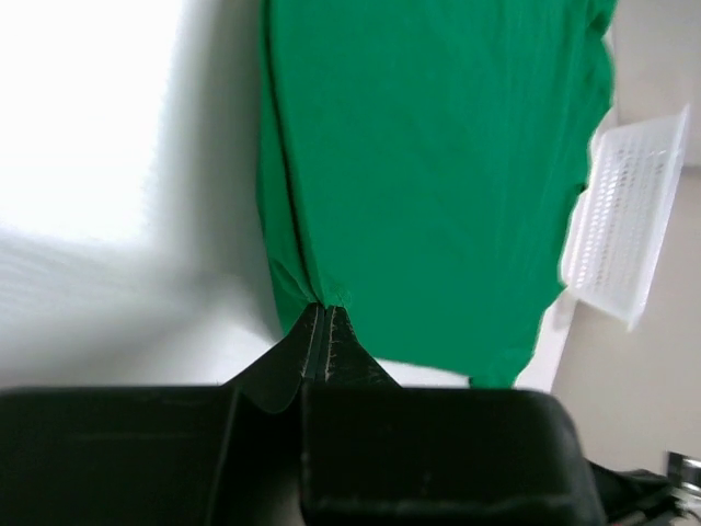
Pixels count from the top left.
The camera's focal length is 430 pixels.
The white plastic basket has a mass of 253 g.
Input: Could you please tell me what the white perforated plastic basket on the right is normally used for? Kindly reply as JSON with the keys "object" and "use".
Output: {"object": "white perforated plastic basket", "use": "holding, storing or carrying items"}
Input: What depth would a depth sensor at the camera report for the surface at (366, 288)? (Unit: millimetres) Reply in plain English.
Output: Around 264 mm.
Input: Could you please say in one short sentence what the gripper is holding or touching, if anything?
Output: The gripper's tips appear to be touching the green fabric at a fold near its edge.
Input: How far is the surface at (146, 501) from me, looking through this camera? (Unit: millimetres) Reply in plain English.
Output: Estimated at 28 mm.
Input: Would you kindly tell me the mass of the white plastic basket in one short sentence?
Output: The white plastic basket has a mass of 253 g.
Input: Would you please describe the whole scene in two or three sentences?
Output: A piece of green fabric lies on a white surface, with the tips of a black gripper reaching in from the bottom of the view. A white plastic basket with holes in its sides is at the right, and part of a black and silver device is visible in the lower right corner.
